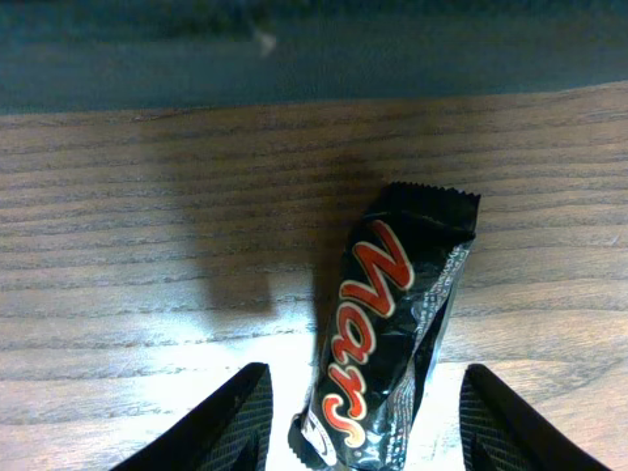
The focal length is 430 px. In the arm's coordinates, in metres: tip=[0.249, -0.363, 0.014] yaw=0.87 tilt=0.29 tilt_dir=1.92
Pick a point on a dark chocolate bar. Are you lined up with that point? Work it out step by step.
Dark chocolate bar: at (410, 240)
Spot straight below the gripper: (358, 386)
Error right in the image: about 0.011 m
Error up in the image: about 0.034 m
Image right, in the arm's axes = (cos(yaw), sin(yaw)) = (cos(0.87), sin(0.87)) = (0.645, 0.764)
Image up, in the arm's axes = (-sin(yaw), cos(yaw)) = (-0.764, 0.645)
Move = error right * image right + error up * image up = 0.011 * (0.645, 0.764) + 0.034 * (-0.764, 0.645) = (-0.019, 0.030) m
Target = tip + move = (0.249, -0.363) + (-0.019, 0.030) = (0.230, -0.333) m
Length of the move = sqrt((-0.019)^2 + 0.030^2) = 0.036 m
Lined up (within 0.02 m)? 0.036 >= 0.02, so no
